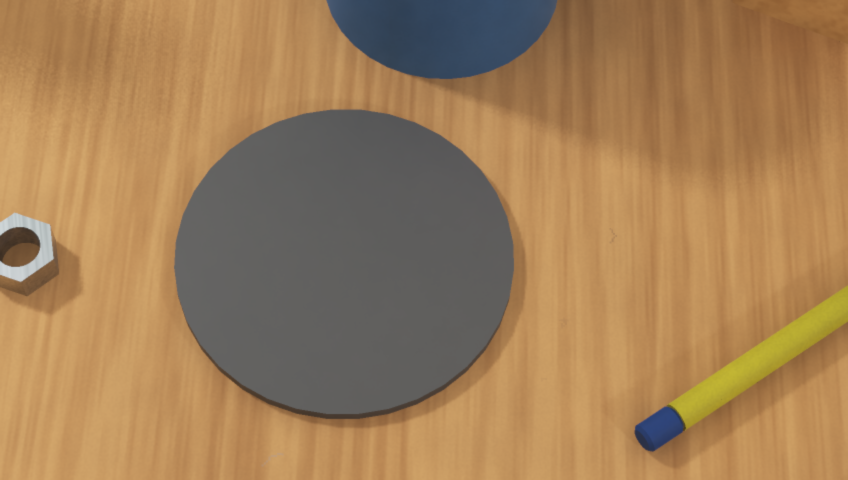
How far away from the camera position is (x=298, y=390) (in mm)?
473

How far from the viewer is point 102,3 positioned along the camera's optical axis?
53.4cm

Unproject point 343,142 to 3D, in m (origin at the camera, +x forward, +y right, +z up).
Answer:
(0.509, -0.024, 0.029)

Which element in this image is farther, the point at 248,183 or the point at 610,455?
the point at 248,183

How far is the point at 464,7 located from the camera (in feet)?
1.611

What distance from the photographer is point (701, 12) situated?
1.767 feet

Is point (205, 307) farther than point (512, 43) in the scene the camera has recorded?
No

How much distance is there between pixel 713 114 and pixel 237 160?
0.146 metres

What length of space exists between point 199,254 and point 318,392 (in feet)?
0.181

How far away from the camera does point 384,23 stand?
1.660 feet

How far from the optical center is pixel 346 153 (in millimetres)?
508

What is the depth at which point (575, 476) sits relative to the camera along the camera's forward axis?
18.45 inches

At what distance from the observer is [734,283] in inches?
19.53

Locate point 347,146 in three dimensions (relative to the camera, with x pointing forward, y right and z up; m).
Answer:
(0.509, -0.023, 0.028)

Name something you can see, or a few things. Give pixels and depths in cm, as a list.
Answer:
- coaster (344, 264): 49.1 cm

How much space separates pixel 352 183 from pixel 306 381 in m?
0.064

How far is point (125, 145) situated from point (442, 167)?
95mm
